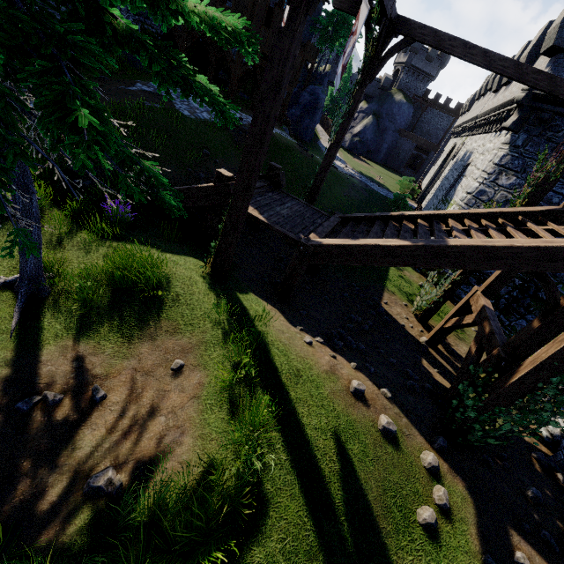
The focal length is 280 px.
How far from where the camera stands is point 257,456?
3.88m

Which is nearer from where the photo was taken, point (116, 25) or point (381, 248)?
point (116, 25)

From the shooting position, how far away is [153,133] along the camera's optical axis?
10.2 m

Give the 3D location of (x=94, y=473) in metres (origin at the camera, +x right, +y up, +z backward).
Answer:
(-2.30, -2.35, -3.46)

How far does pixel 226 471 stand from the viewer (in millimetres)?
3514

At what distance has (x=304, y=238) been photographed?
6.93 meters

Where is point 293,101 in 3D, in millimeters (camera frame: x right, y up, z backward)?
(1300, 21269, -33281)

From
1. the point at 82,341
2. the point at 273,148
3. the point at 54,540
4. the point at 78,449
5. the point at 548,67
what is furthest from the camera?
the point at 273,148

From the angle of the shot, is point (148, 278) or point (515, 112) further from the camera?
point (515, 112)

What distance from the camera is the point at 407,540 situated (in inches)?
159

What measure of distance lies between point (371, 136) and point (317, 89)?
17.3 meters

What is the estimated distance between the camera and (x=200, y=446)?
3943 millimetres

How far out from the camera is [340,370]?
558 cm

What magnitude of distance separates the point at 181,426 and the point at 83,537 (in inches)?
56.0

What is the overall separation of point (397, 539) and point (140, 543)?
3381mm

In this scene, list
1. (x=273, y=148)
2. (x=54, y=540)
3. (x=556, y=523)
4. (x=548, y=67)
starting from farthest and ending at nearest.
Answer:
1. (x=273, y=148)
2. (x=548, y=67)
3. (x=556, y=523)
4. (x=54, y=540)

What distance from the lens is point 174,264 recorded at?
595cm

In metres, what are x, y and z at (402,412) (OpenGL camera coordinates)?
(2.38, -2.59, -5.59)

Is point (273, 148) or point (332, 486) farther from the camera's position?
point (273, 148)

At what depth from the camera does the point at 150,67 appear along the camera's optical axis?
313cm

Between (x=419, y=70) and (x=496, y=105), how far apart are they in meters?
39.8

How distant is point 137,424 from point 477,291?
30.8 ft

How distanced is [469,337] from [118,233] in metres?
13.1
